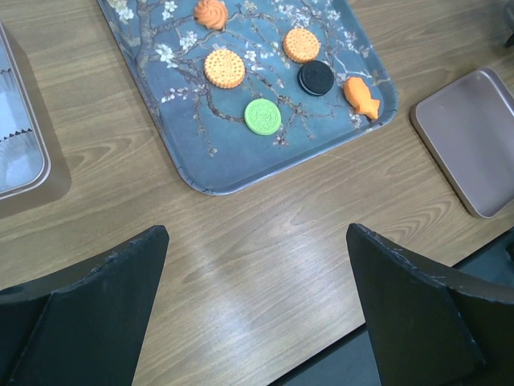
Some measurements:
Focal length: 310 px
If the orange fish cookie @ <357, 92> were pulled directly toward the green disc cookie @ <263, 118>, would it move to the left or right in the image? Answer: left
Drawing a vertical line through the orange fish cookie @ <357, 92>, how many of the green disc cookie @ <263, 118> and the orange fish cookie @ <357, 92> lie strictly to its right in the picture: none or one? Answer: none
